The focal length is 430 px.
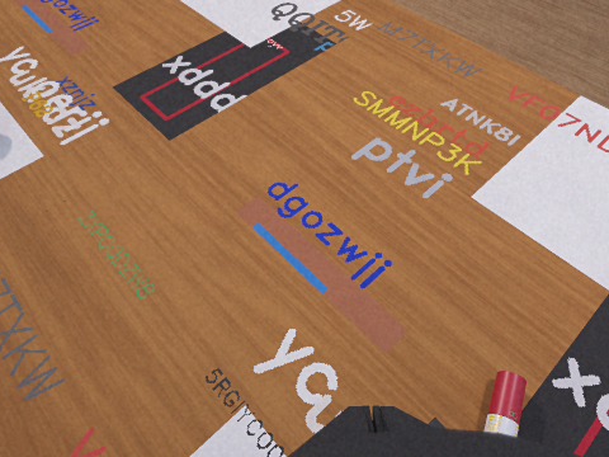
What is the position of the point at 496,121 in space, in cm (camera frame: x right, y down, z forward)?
(15.1, -8.4, 33.2)

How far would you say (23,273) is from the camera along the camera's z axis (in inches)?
10.83

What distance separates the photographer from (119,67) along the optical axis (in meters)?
0.39

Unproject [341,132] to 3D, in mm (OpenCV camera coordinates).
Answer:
(29, -74, 332)

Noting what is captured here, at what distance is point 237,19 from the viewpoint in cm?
42.8

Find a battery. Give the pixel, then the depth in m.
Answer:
[506, 404], 0.203 m

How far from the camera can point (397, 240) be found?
10.81 inches

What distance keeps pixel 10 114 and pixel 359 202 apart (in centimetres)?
29.2

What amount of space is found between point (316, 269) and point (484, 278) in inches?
4.00

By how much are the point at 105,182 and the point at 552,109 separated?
1.135ft

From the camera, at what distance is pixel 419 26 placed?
1.345ft

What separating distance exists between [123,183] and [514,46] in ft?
4.92

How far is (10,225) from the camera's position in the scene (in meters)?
0.30

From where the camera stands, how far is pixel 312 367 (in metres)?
0.23

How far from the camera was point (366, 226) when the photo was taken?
0.28 meters

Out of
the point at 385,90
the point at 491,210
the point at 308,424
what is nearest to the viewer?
the point at 308,424

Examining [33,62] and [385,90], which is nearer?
[385,90]

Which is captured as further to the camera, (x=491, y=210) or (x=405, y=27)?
(x=405, y=27)
